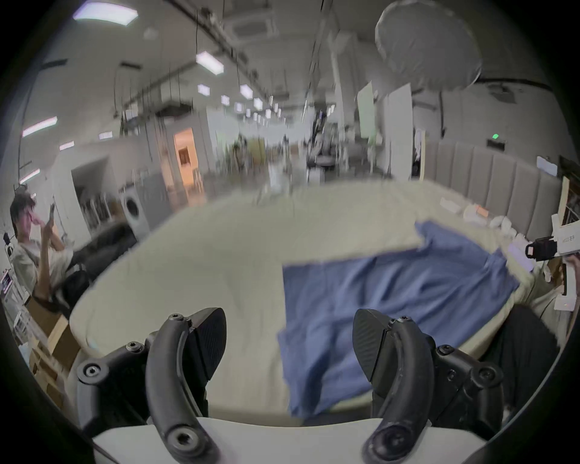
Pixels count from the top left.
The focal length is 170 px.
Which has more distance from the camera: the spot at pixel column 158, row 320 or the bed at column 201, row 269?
the bed at column 201, row 269

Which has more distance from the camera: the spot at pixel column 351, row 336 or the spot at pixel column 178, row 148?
the spot at pixel column 178, row 148

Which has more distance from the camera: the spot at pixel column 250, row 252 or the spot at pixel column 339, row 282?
the spot at pixel column 250, row 252

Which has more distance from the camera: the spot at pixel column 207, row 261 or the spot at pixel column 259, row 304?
the spot at pixel column 207, row 261

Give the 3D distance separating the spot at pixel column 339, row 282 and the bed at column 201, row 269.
39.0 cm

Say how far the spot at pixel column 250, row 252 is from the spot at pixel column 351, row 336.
36.7 cm

